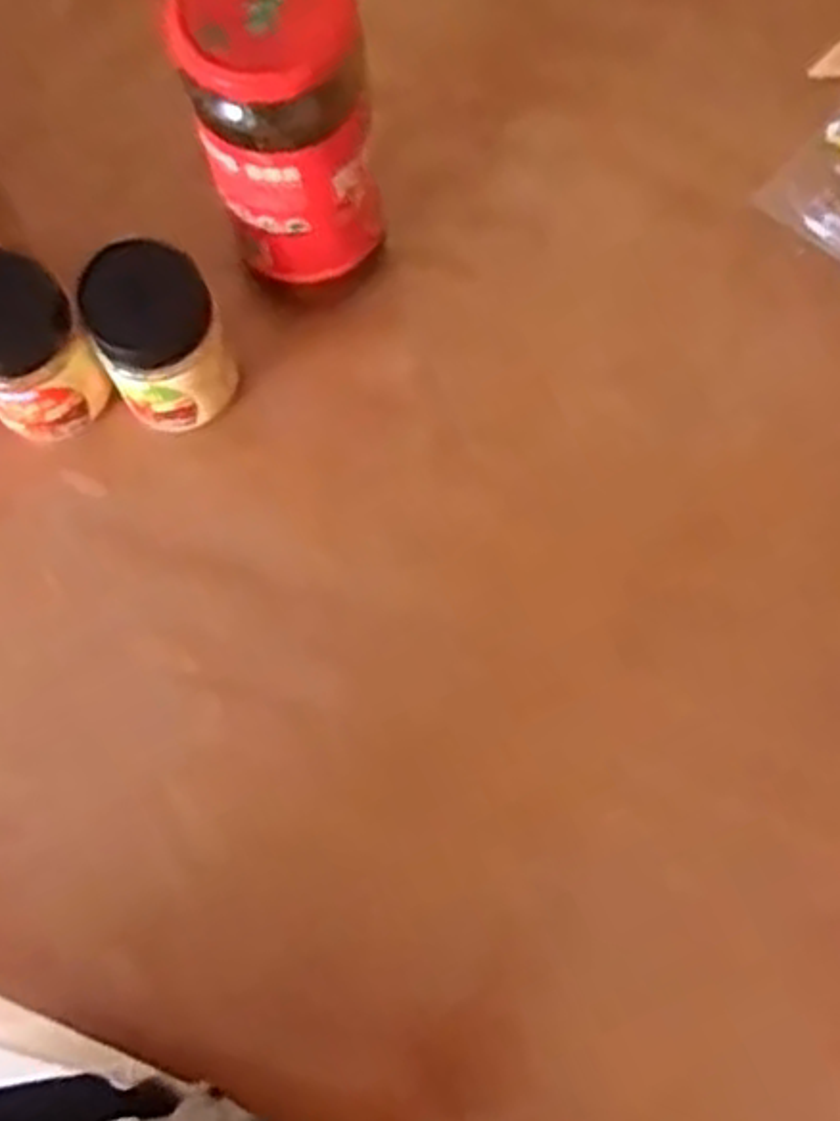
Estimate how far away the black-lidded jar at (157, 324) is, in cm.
62.3
